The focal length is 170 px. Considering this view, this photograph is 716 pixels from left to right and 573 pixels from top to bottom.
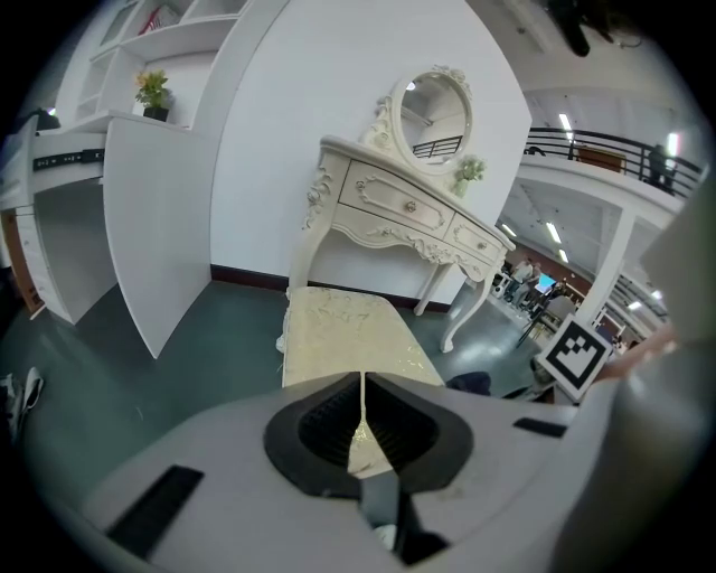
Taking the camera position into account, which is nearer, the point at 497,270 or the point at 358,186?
the point at 358,186

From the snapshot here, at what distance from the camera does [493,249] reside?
0.653 m

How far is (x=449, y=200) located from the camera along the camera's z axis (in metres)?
0.493

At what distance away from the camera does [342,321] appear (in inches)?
11.89

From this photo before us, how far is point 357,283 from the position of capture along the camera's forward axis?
1127 millimetres

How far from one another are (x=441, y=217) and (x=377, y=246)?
0.854 ft

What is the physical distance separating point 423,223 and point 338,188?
297 mm

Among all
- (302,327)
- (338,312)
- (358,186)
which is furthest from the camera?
(358,186)

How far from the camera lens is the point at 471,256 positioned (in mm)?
652

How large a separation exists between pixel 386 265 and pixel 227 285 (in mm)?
999

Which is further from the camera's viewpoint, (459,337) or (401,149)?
(459,337)

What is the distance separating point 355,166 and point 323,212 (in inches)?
5.94

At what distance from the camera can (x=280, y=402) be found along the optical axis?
6.5 centimetres

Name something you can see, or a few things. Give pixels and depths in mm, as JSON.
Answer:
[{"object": "white dressing table", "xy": [403, 213], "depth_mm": 478}]

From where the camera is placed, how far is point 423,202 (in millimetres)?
479

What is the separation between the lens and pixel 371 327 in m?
0.314

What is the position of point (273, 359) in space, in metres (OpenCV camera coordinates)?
(-0.347, 0.295, 0.607)

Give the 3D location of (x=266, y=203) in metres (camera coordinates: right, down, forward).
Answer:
(-0.465, -0.422, 0.732)
